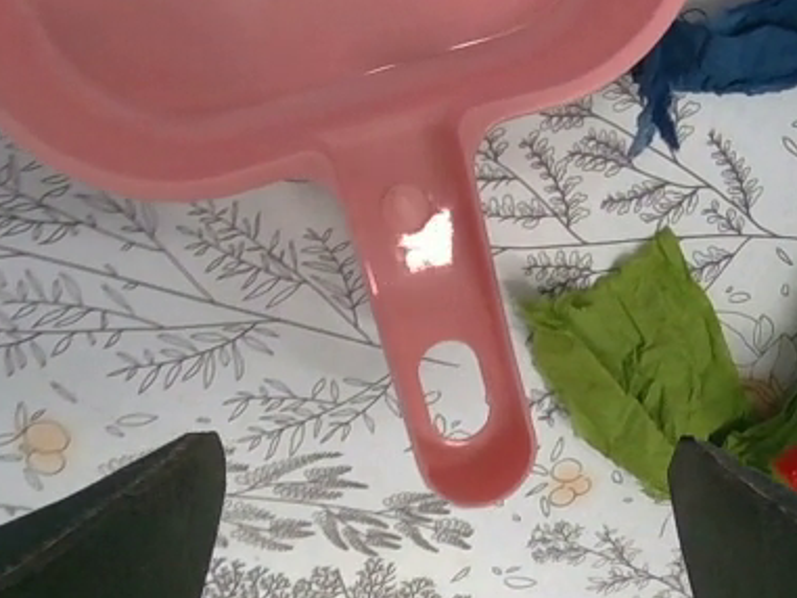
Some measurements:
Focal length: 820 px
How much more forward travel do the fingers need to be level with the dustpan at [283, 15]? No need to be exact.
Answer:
Around 3 in
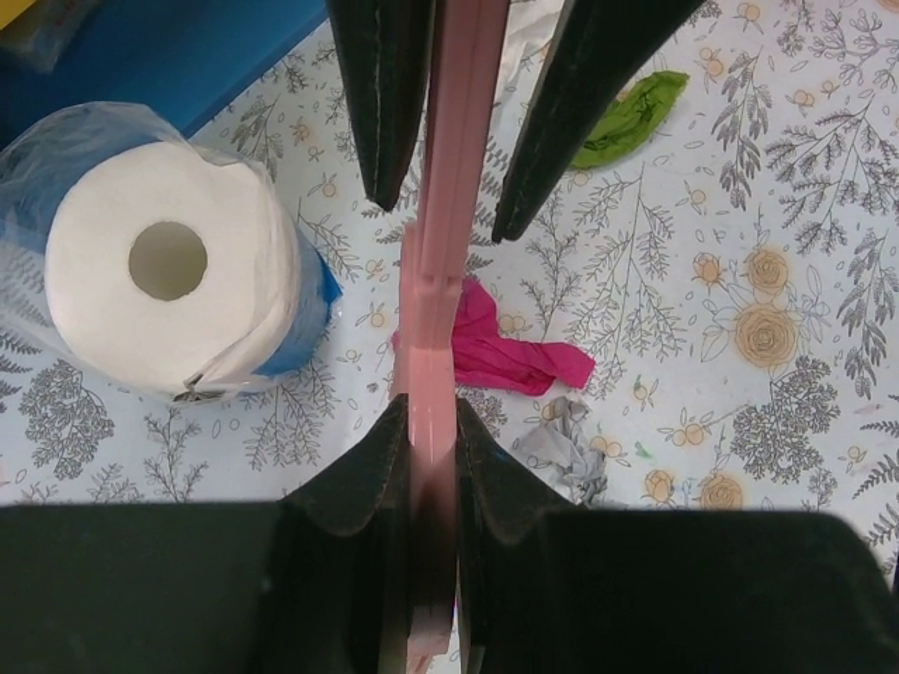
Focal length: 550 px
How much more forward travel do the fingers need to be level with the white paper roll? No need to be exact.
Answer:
Around 4 in
